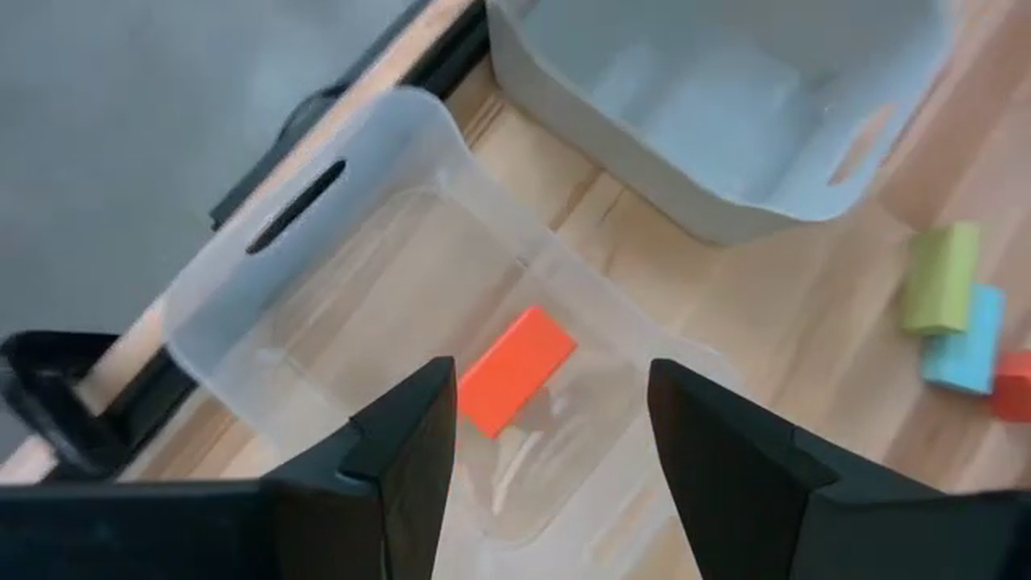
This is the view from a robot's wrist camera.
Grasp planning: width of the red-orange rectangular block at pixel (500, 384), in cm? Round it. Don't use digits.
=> Three centimetres.
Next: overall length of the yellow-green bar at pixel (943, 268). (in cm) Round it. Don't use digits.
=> Six centimetres.
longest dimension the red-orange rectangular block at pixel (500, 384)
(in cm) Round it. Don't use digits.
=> Six centimetres.
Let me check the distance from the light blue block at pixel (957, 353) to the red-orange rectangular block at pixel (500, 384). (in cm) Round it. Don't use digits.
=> Twenty-six centimetres.
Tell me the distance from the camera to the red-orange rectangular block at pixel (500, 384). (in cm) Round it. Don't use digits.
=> Twenty-four centimetres.
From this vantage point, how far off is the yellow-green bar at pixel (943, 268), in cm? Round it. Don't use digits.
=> Twenty-nine centimetres.
